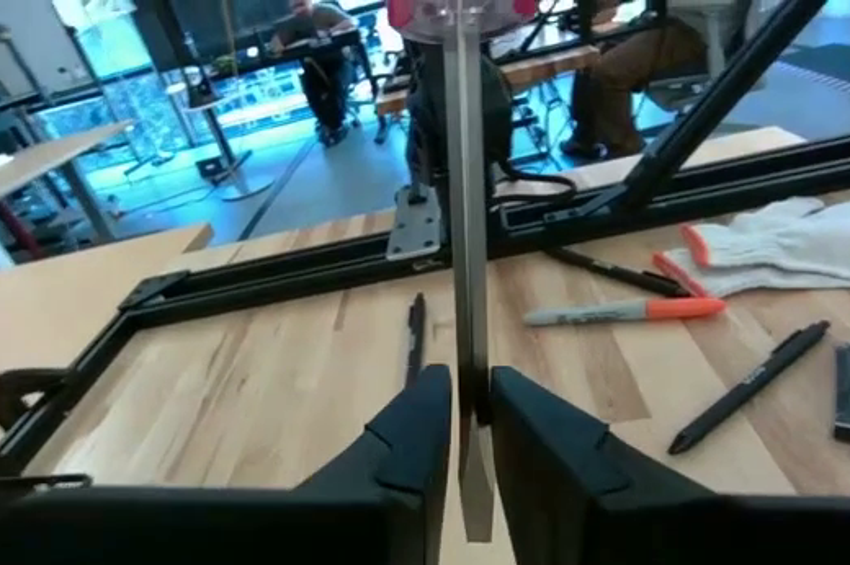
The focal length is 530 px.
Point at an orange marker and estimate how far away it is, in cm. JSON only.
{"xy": [672, 307], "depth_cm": 36.0}
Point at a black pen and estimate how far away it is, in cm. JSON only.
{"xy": [806, 335], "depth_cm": 31.3}
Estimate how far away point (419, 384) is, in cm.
9.3
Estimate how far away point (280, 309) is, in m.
0.511
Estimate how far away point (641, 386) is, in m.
0.320
